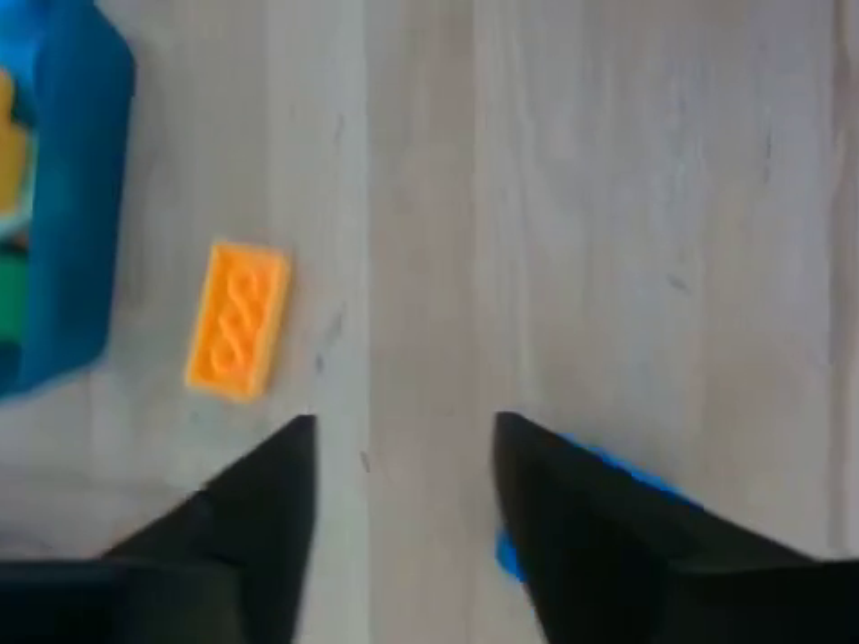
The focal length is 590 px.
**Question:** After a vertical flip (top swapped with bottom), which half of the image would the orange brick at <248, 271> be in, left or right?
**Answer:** Left

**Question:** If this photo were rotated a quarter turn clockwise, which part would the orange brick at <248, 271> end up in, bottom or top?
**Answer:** Top

